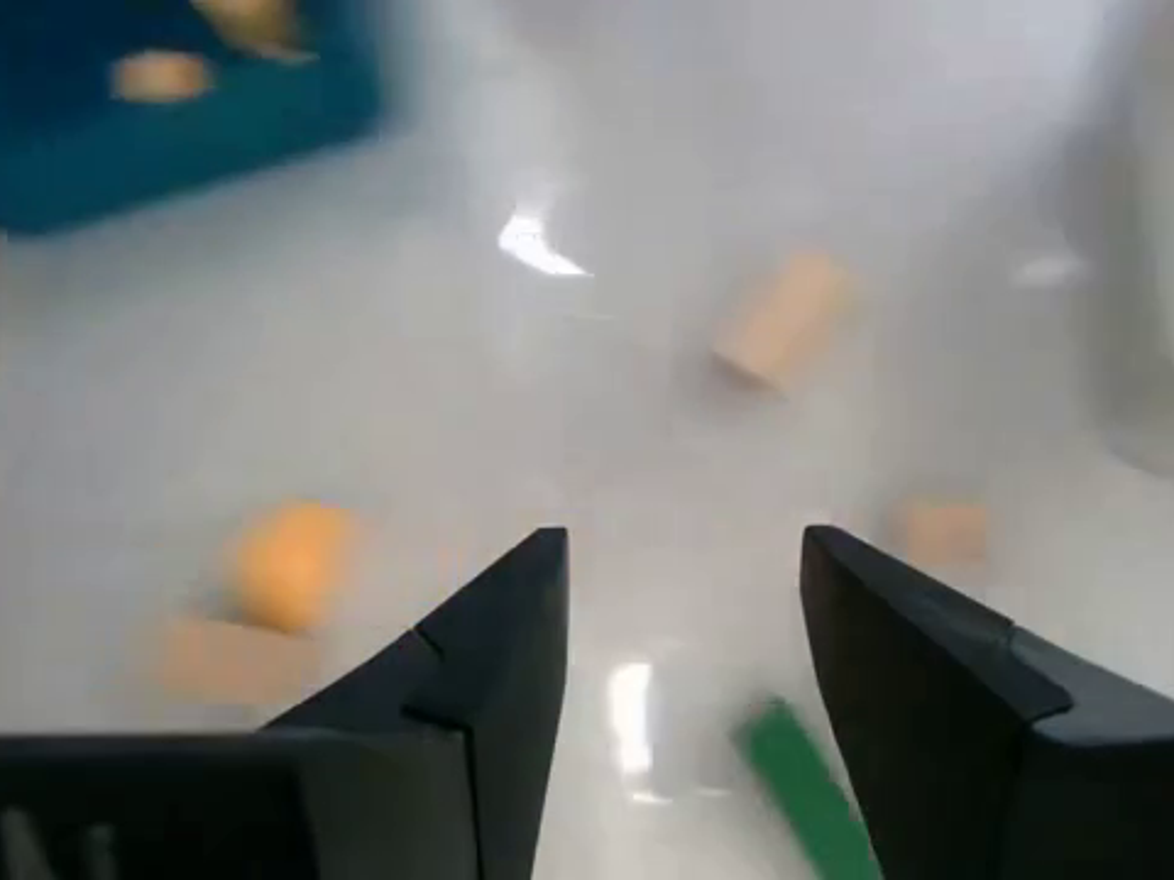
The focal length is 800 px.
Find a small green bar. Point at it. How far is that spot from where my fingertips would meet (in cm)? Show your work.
Where the fingertips would meet: pixel (707, 574), depth ~ 10.9 cm
Small green bar: pixel (805, 783), depth ~ 28.5 cm
Ahead = object depth - fingertip depth = 28.5 - 10.9 = 17.6 cm
Right of the fingertips ~ 5.3 cm
Down from the fingertips ~ 10.5 cm
Total distance = sqrt(ahead**2 + right**2 + down**2) = sqrt(17.6**2 + 5.3**2 + 10.5**2) = 21.2 cm
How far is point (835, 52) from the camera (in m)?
0.40
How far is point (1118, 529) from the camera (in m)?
0.30
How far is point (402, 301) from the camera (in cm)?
39.3
